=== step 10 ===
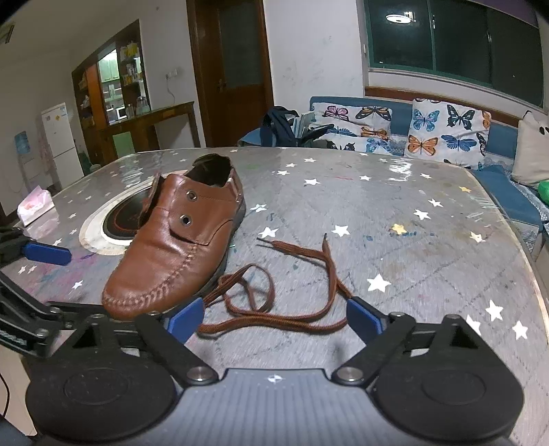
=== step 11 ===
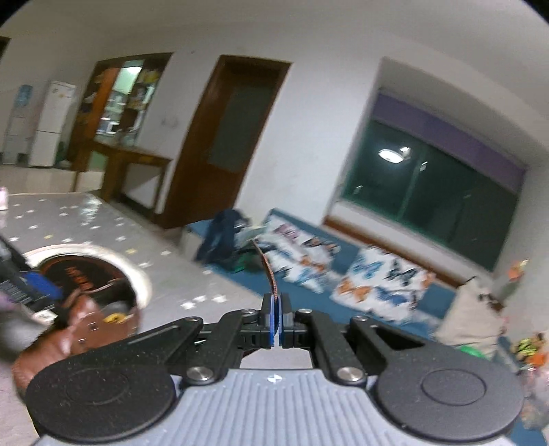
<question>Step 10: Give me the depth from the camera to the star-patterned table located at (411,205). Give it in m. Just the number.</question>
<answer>0.337</answer>
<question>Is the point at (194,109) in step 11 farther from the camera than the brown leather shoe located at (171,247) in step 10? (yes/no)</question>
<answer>Yes.</answer>
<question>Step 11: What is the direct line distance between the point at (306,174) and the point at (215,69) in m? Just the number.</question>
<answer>1.578</answer>
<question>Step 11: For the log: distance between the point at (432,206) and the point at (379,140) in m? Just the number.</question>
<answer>0.906</answer>
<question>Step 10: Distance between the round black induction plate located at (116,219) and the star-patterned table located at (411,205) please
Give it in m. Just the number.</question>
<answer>0.500</answer>
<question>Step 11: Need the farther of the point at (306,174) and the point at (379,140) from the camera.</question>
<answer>point at (379,140)</answer>
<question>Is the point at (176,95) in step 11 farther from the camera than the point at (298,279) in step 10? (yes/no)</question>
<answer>Yes.</answer>
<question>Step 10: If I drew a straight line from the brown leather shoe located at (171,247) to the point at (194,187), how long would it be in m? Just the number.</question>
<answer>0.065</answer>
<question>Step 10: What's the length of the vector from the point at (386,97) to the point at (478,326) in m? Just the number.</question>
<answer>2.141</answer>
